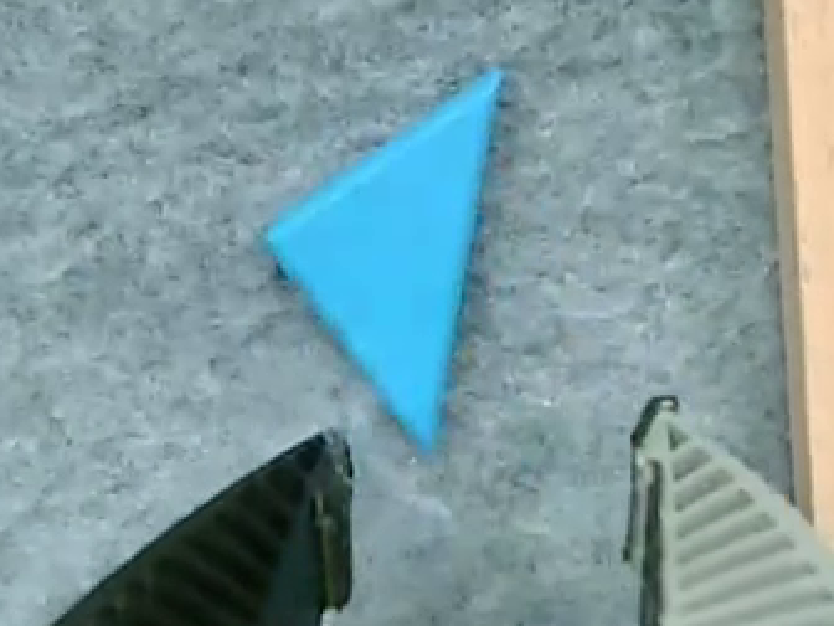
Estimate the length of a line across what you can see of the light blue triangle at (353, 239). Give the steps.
True size ≈ 2.4 cm
Edges: (273, 225), (468, 260)
Apparent size = √((468 - 273)² + (260 - 225)²) = 198 px
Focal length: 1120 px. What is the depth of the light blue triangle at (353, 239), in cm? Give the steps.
Depth = focal length · true size / apparent size = 1120 · 2.4 / 198 = 13.6 cm
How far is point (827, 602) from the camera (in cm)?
8.8
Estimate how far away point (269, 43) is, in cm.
13.5
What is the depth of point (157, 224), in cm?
14.2
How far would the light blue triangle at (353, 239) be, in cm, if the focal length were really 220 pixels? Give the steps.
Depth = focal length · true size / apparent size = 220 · 2.4 / 198 = 2.7 cm
